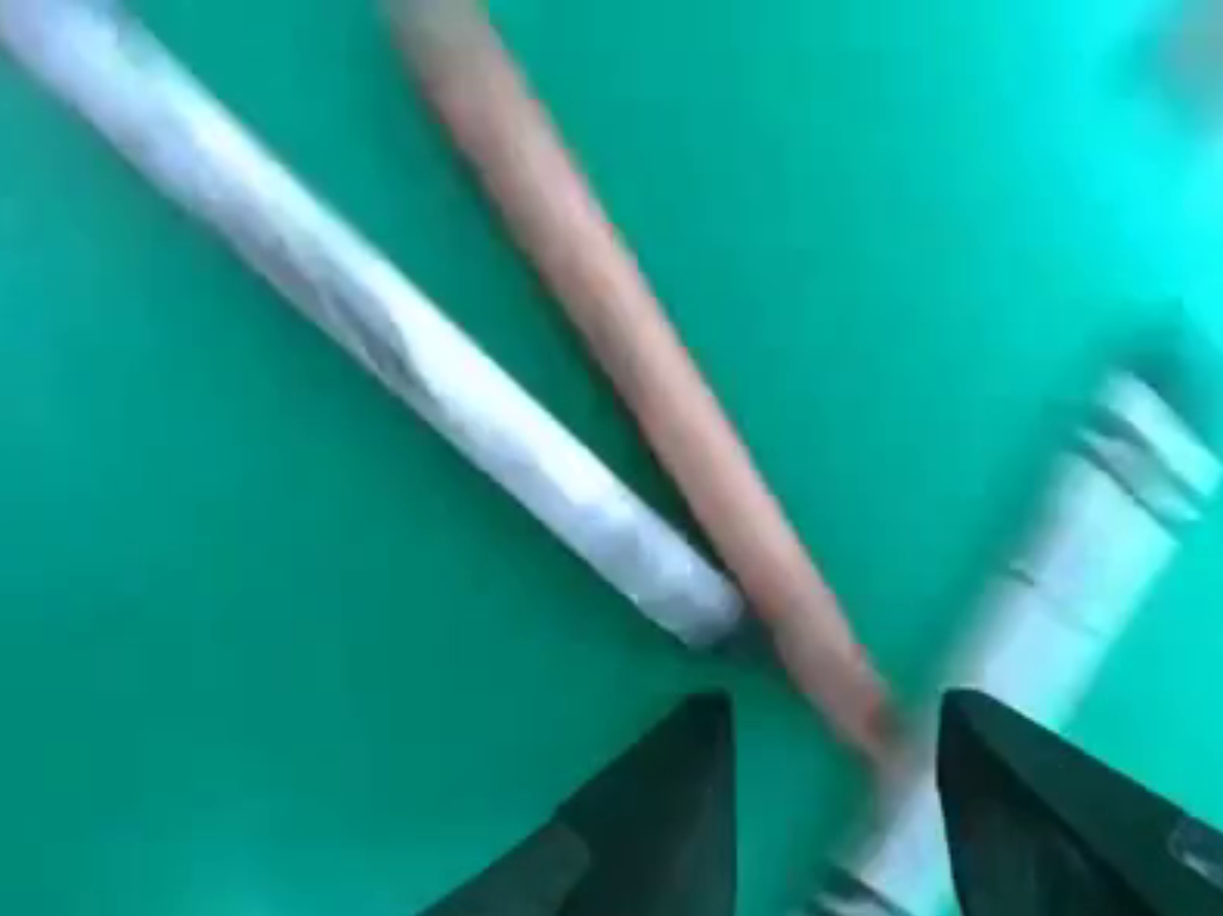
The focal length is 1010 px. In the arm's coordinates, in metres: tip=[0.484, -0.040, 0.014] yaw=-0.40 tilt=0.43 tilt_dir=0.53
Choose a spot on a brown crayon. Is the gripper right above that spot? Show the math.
Brown crayon: at (645, 369)
Going straight down, the gripper lands at: (830, 738)
Offset right in the image ≈ -0.022 m
Offset up in the image ≈ 0.040 m
Image right, in the arm's axes = (cos(yaw), sin(yaw)) = (cos(-0.40), sin(-0.40)) = (0.921, -0.389)
Image up, in the arm's axes = (-sin(yaw), cos(yaw)) = (0.389, 0.921)
Move = offset right × image right + offset up × image up = -0.022 × (0.921, -0.389) + 0.040 × (0.389, 0.921) = (-0.005, 0.045) m
Goal = tip + move = (0.484, -0.040) + (-0.005, 0.045) = (0.479, 0.005) m
Length of the move = √((-0.005)² + 0.045²) = 0.045 m
Lined up (within 0.02 m)? 0.045 ≥ 0.02, so no
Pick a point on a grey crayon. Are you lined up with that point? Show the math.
Grey crayon: at (1048, 604)
Going straight down, the gripper lands at: (830, 738)
Offset right in the image ≈ 0.025 m
Offset up in the image ≈ 0.015 m
Image right, in the arm's axes = (cos(yaw), sin(yaw)) = (cos(-0.40), sin(-0.40)) = (0.921, -0.389)
Image up, in the arm's axes = (-sin(yaw), cos(yaw)) = (0.389, 0.921)
Move = offset right × image right + offset up × image up = 0.025 × (0.921, -0.389) + 0.015 × (0.389, 0.921) = (0.029, 0.004) m
Goal = tip + move = (0.484, -0.040) + (0.029, 0.004) = (0.513, -0.036) m
Length of the move = √(0.029² + 0.004²) = 0.029 m
Lined up (within 0.02 m)? 0.029 ≥ 0.02, so no
